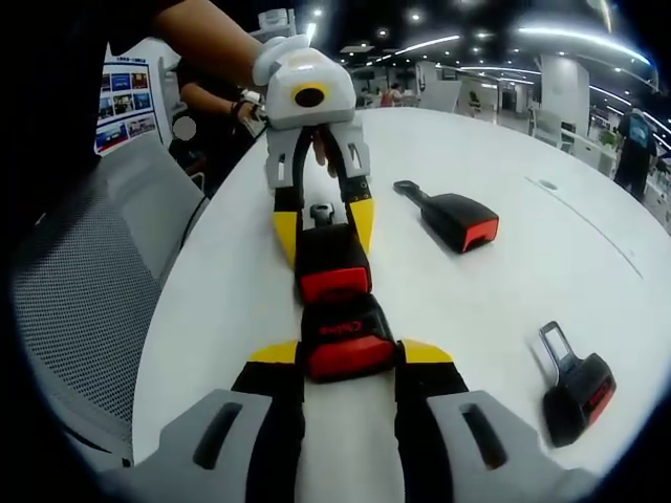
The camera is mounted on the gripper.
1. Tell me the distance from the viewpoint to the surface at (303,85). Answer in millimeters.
127 millimeters
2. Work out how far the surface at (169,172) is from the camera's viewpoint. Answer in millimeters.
290 millimeters
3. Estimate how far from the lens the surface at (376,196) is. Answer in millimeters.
285 millimeters
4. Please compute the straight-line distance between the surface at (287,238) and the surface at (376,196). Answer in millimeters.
147 millimeters
